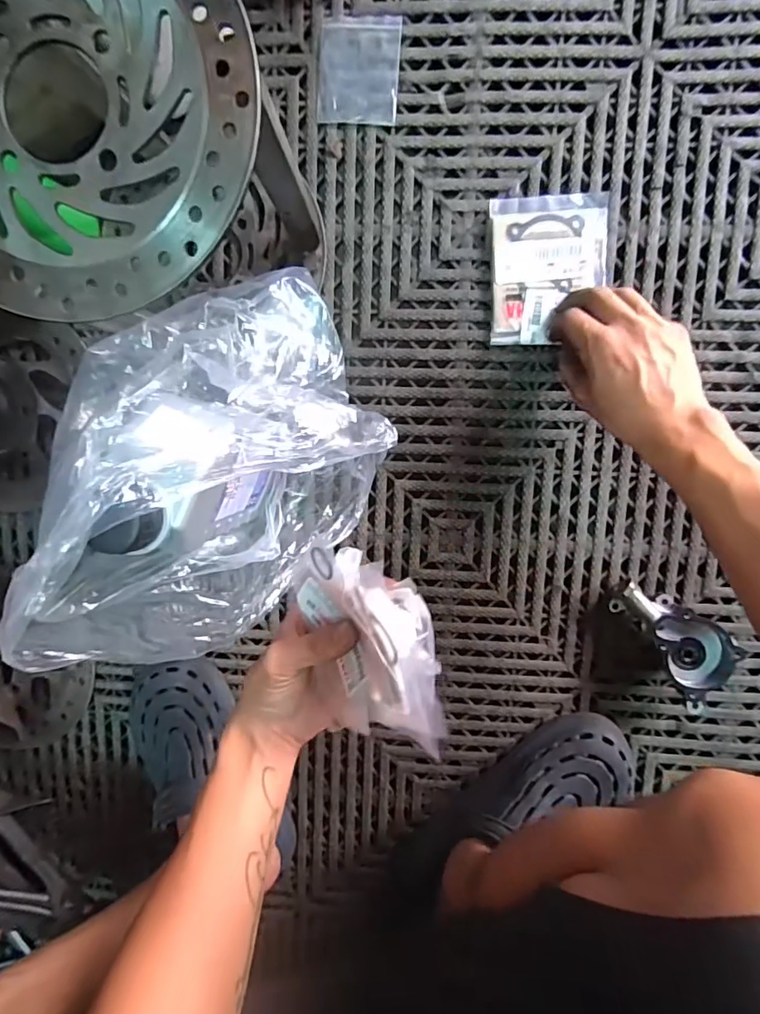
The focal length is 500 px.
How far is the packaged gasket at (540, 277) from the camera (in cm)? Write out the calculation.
Opposite edges: (545, 196), (545, 345)
Physical span ≈ 13.6 cm
Span in the image = 345 − 196 = 149 px
Depth = focal length × physical span / span in the image = 500 × 13.6 / 149 = 45.6 cm
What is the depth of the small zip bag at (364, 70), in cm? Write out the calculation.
Opposite edges: (358, 16), (358, 125)
Physical span ≈ 9.8 cm
Span in the image = 125 − 16 = 109 px
Depth = focal length × physical span / span in the image = 500 × 9.8 / 109 = 45.0 cm
